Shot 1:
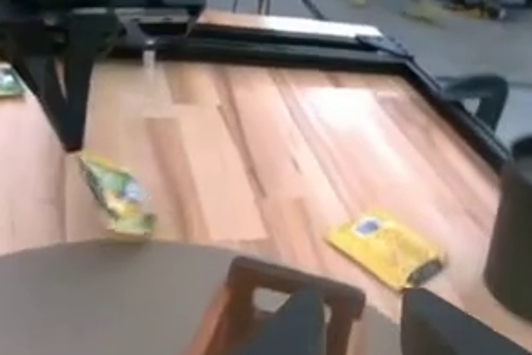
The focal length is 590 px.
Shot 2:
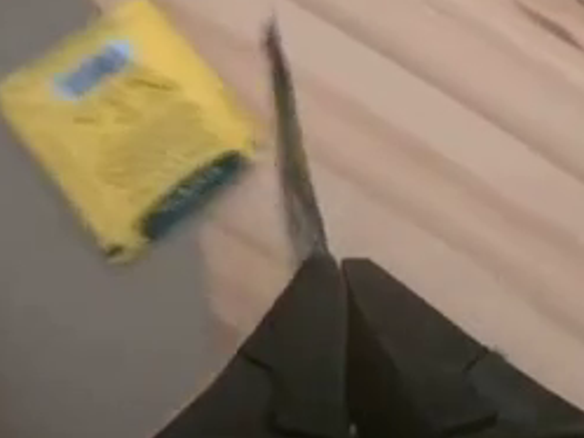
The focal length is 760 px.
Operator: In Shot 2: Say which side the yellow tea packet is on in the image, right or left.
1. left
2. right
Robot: 1
